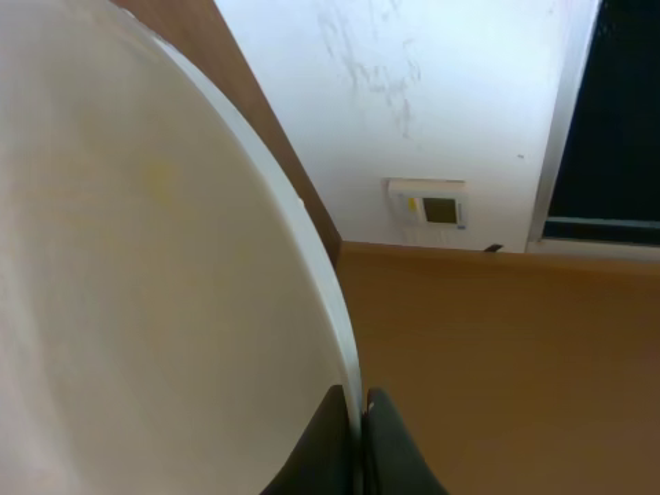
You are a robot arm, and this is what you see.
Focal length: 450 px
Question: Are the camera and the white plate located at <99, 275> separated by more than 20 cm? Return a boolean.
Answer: False

